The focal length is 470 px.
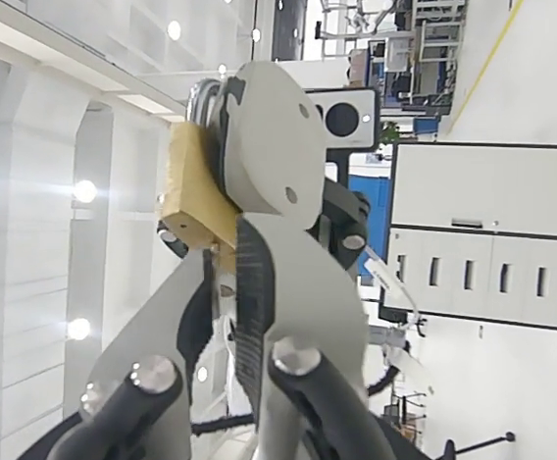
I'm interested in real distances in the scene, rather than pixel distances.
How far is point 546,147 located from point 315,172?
2313mm

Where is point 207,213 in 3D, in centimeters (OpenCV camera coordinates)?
(-2.0, -0.5, 13.5)

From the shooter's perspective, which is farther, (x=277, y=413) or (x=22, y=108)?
(x=22, y=108)

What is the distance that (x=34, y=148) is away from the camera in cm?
355.6

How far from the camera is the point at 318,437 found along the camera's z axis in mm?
77

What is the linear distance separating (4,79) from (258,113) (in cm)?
406.3

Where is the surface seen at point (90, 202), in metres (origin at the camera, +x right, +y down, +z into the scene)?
(-1.751, -0.283, 4.265)

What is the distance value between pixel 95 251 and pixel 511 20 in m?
3.961

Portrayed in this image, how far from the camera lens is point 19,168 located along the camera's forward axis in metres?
3.432

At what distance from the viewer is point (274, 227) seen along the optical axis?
11.7cm

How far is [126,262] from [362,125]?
4.805 m

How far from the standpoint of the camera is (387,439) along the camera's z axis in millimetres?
82

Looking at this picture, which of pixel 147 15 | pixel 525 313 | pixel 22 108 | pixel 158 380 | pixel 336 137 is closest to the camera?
pixel 158 380

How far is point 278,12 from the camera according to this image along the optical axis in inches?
264.47

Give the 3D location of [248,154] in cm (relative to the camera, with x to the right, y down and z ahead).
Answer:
(-0.8, -2.3, 14.2)

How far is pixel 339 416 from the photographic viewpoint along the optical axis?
7.7cm

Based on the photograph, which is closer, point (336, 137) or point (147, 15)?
point (336, 137)

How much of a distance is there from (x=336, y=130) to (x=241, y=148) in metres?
0.136

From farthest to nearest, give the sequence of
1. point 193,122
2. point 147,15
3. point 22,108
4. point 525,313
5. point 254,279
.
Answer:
point 147,15, point 22,108, point 525,313, point 193,122, point 254,279

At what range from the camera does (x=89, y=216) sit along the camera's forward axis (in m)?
4.261

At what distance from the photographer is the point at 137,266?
497.4 centimetres

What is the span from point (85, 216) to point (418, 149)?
3.132 metres
